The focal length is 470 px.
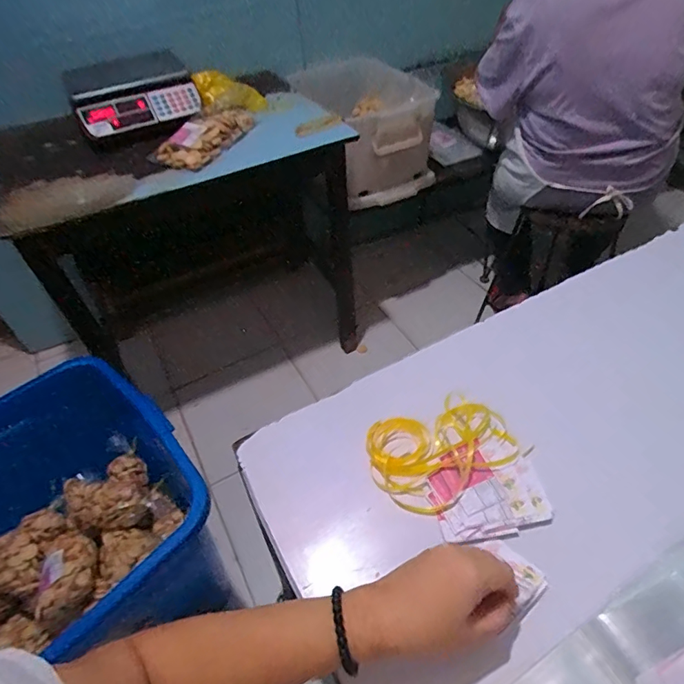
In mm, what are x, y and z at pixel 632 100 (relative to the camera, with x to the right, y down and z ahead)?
(633, -526, 1029)

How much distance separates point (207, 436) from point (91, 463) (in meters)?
0.52

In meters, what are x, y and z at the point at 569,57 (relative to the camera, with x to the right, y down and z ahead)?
(0.486, -0.607, 1.008)

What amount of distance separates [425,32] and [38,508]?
180.7cm

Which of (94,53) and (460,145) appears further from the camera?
(460,145)

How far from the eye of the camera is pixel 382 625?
35.7 cm

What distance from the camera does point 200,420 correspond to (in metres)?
1.61

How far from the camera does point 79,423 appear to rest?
1.09 metres

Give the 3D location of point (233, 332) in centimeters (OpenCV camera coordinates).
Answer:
(-37.7, -3.5, 164.1)

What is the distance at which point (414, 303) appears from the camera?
1.92 meters

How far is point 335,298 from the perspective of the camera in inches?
66.44

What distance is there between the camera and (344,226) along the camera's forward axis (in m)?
1.51

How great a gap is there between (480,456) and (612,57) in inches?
37.59

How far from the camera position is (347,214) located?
146.8 centimetres

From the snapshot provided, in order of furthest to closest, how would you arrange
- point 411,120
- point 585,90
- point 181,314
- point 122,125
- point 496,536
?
point 181,314 → point 411,120 → point 122,125 → point 585,90 → point 496,536

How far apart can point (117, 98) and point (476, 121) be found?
3.725ft

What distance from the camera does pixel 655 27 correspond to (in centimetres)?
94.2

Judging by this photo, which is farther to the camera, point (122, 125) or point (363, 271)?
point (363, 271)

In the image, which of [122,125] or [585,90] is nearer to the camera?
[585,90]

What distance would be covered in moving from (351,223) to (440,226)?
1.440ft

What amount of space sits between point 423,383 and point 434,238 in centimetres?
128.2

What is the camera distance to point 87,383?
1.05m

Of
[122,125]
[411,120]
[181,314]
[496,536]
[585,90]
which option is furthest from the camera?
[181,314]
